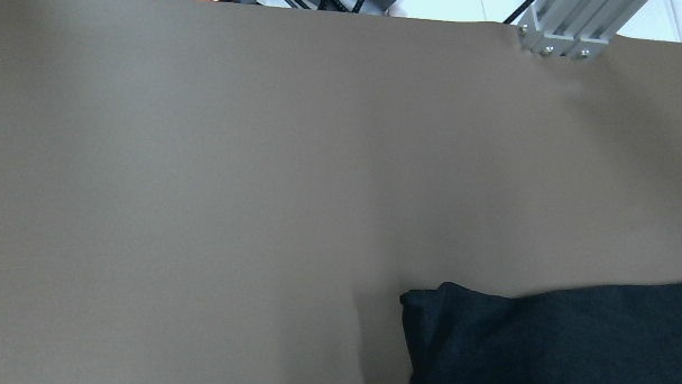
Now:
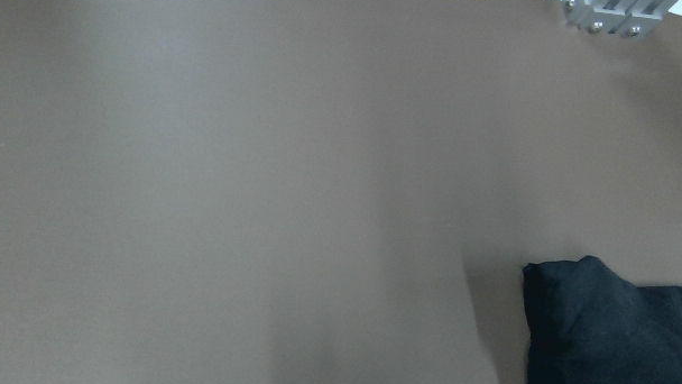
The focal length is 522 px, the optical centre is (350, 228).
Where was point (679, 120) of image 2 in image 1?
[625, 136]
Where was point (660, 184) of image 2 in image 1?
[608, 196]
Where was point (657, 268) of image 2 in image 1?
[605, 275]
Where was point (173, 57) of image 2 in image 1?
[150, 84]
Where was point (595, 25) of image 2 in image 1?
[546, 49]
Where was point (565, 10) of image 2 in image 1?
[519, 35]
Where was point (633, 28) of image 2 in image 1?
[582, 51]
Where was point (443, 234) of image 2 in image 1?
[406, 246]
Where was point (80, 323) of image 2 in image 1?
[64, 337]
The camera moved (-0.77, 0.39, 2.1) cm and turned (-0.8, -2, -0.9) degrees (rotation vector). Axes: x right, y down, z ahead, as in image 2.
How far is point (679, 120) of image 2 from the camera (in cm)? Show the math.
In image 1: (625, 136)
Lens distortion: small
Without the rotation = (625, 136) rotated by (0.8, 2, 0.9) degrees = (651, 131)
Disparity in x = 651 - 679 = -28 px
Pixels from centre = 651 - 350 = 301 px
Depth = (focal length * move right - pixels from centre * move ahead) / disparity = (522 * (-0.77) - 301 * 2.1) / (-28) = (-401.94 - 632.1) / (-28) = -1034.04 / (-28) = 36.9 cm
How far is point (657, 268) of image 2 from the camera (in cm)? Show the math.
In image 1: (605, 275)
Lens distortion: small
Without the rotation = (605, 275) rotated by (0.8, 2, 0.9) degrees = (627, 273)
Disparity in x = 627 - 657 = -30 px
Pixels from centre = 627 - 350 = 277 px
Depth = (focal length * move right - pixels from centre * move ahead) / disparity = (522 * (-0.77) - 277 * 2.1) / (-30) = (-401.94 - 581.7) / (-30) = -983.64 / (-30) = 32.8 cm
